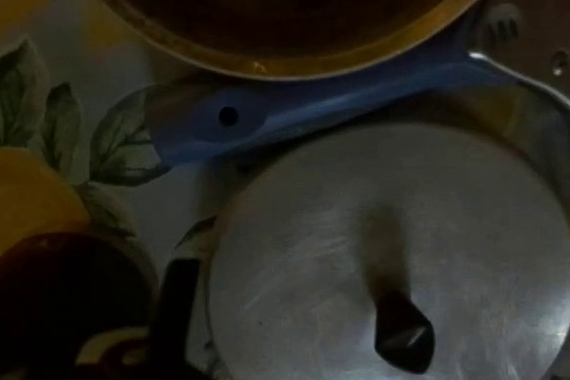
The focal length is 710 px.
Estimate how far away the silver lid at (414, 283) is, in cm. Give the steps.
Real size ≈ 14.9 cm
Opposite edges: (236, 194), (556, 354)
Apparent size = sqrt((556 - 236)^2 + (354 - 194)^2) = 358 px
Distance from the camera = focal length * real size / apparent size = 710 * 14.9 / 358 = 29.6 cm
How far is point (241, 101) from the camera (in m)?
0.255
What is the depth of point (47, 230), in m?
0.304
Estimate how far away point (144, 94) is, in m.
0.284
